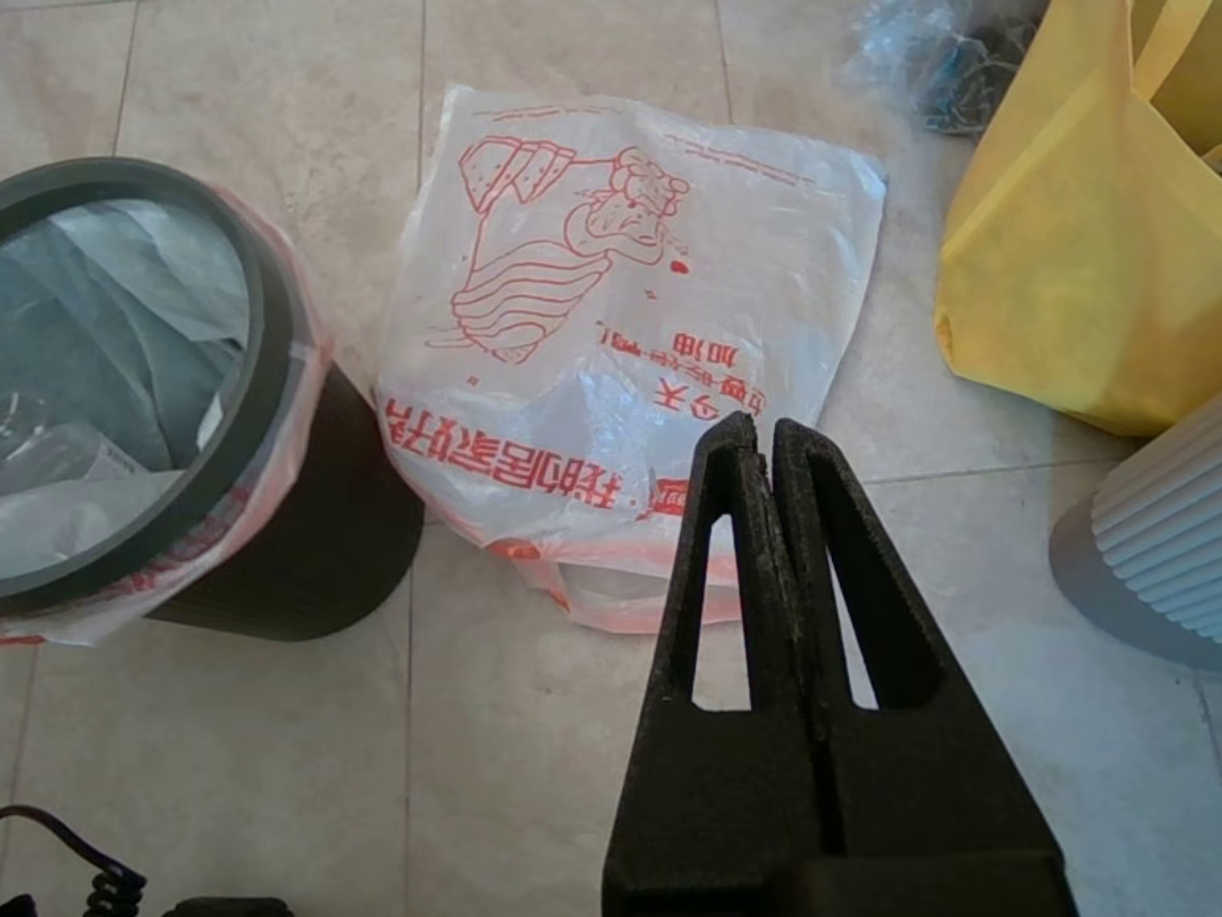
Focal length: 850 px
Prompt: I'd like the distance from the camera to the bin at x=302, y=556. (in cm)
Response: Depth: 54 cm.

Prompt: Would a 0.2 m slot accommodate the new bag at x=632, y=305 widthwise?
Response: No.

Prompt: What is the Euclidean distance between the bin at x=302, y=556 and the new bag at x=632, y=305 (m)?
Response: That's roughly 0.28 m.

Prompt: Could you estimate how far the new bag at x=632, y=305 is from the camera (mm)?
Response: Around 600 mm.

